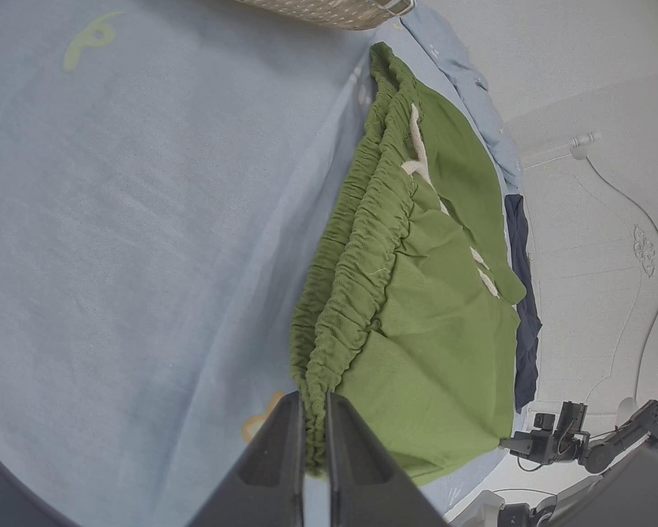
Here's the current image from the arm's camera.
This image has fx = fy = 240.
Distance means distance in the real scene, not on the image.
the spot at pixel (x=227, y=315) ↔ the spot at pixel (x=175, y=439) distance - 2.1 inches
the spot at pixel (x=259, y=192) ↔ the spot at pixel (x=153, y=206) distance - 1.9 inches
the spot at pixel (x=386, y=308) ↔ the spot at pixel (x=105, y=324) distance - 4.7 inches
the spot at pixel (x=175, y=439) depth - 2.5 inches
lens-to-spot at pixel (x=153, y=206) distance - 3.0 inches
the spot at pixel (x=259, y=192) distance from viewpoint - 4.2 inches
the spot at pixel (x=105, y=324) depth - 2.3 inches
